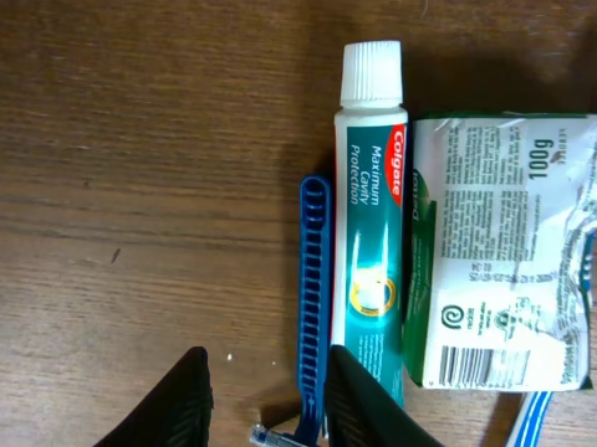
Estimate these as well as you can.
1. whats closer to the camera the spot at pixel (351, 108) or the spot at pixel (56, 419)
the spot at pixel (351, 108)
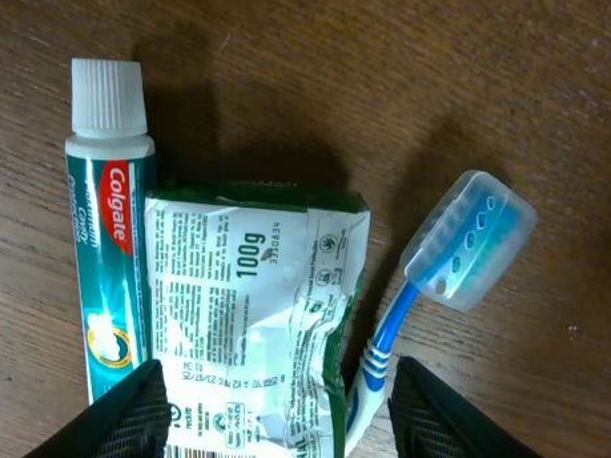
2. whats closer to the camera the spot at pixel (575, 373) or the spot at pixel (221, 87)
the spot at pixel (221, 87)
